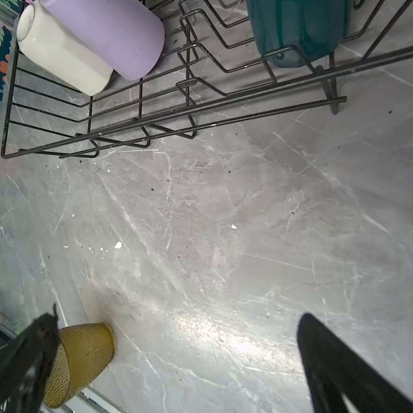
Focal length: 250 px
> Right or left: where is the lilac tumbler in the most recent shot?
left
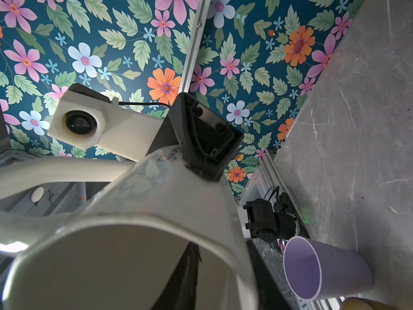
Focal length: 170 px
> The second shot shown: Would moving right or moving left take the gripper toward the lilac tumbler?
right
